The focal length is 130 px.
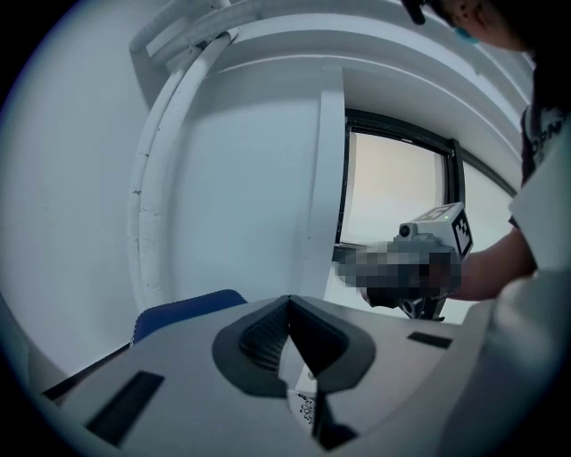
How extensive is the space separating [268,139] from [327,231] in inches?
16.57

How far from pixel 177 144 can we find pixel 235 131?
0.422m

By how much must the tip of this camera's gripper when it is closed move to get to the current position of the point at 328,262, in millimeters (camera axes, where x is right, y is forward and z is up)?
(139, 329, -60)

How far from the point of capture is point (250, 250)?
51.7cm

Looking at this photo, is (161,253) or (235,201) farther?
(161,253)

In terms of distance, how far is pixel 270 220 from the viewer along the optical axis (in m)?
0.491

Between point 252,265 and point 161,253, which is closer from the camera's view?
point 252,265

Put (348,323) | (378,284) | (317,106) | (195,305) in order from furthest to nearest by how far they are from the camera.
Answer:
(317,106)
(195,305)
(378,284)
(348,323)

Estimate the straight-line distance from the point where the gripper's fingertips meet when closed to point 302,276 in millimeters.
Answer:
379

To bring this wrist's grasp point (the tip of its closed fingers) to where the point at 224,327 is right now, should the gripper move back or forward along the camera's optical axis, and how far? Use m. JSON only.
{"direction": "back", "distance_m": 0.051}

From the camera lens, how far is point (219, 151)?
1.718ft

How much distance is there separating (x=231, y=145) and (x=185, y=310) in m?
0.619

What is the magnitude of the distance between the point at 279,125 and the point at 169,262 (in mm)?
929

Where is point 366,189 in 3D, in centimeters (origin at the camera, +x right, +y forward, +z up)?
(47.7, 71.2, 23.7)

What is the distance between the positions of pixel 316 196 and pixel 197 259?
0.611 meters

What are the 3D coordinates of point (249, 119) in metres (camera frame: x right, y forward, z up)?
(-0.160, 0.485, 0.487)

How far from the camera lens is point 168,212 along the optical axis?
2.016ft

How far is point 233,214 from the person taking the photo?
52.4cm

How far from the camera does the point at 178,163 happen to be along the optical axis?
0.580 m

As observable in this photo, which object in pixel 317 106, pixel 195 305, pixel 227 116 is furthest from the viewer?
pixel 227 116

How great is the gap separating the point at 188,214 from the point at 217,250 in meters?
0.244

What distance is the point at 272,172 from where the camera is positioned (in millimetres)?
477

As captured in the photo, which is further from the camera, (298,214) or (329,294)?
(329,294)

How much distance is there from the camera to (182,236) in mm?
599

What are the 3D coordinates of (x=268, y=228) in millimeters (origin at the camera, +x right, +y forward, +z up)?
(-62, 494, 5)

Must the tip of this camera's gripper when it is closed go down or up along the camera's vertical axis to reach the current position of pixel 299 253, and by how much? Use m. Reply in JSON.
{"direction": "down", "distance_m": 0.034}

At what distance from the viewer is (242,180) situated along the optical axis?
0.507 m
